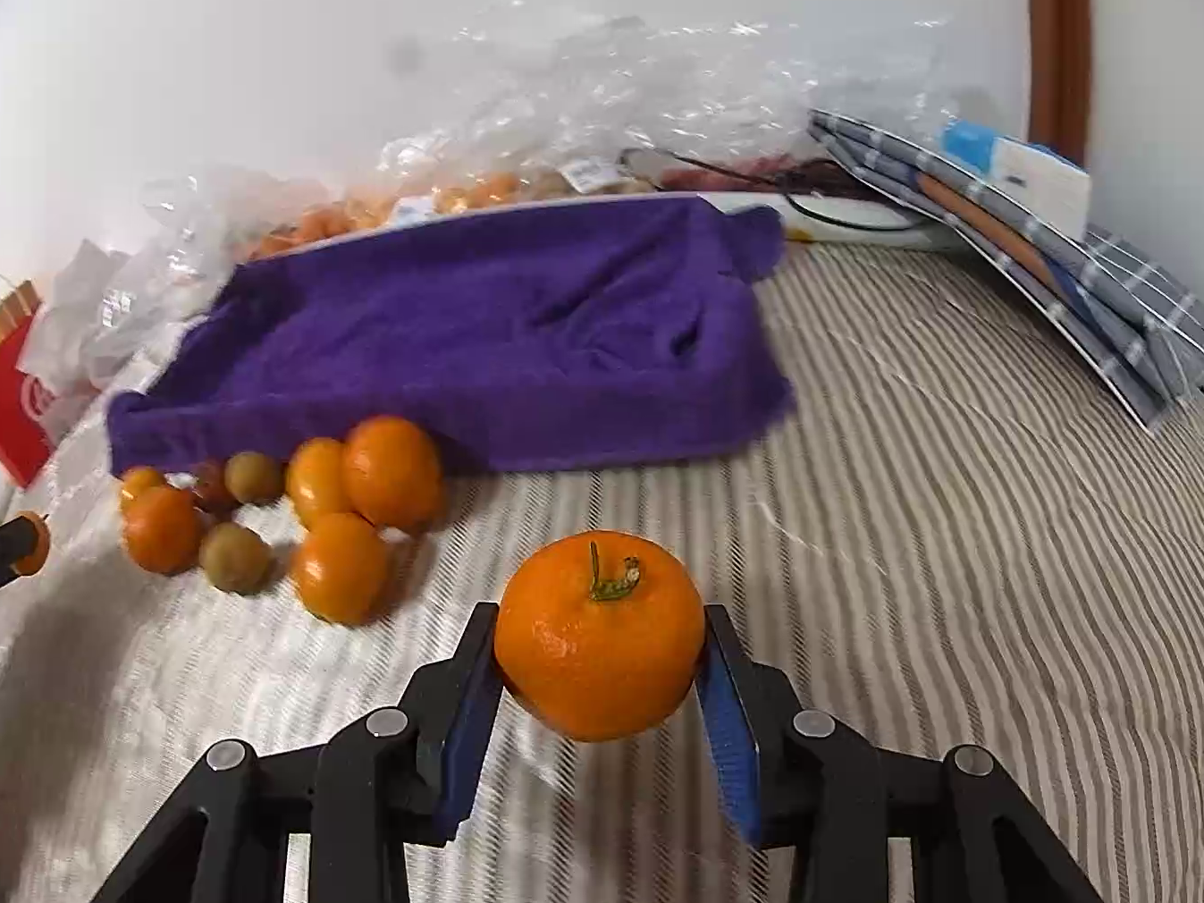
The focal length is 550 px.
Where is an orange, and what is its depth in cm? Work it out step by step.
Location: (601, 614)
Edges: (500, 610), (697, 661)
Size in the image = sqrt((697 - 500)**2 + (661 - 610)**2) = 203 px
Real size ~ 3.9 cm
Distance = focal length * real size / size in the image = 550 * 3.9 / 203 = 10.6 cm
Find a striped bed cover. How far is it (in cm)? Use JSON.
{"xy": [958, 550], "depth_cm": 15.7}
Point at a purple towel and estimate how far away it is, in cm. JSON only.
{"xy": [601, 332], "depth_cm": 25.3}
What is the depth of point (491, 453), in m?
0.202
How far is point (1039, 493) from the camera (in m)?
0.166
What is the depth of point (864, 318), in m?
0.263
